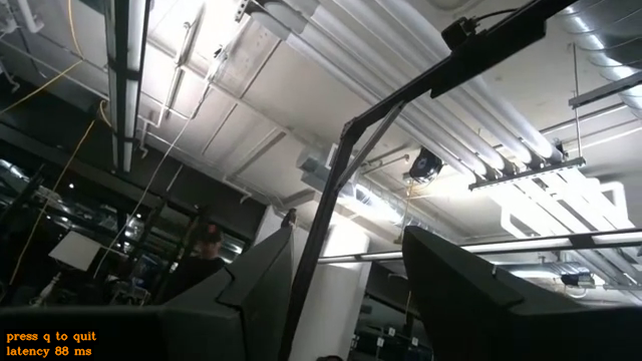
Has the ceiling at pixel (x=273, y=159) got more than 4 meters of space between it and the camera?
No.

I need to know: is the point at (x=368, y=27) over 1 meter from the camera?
Yes.

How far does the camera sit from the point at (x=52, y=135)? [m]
3.68 meters.

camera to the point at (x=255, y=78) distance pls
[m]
2.47 meters.

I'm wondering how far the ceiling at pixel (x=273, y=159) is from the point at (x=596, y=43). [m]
2.66 meters.

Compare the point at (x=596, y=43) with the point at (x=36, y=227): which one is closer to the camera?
The point at (x=596, y=43).

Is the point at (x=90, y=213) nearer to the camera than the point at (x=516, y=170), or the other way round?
The point at (x=516, y=170).

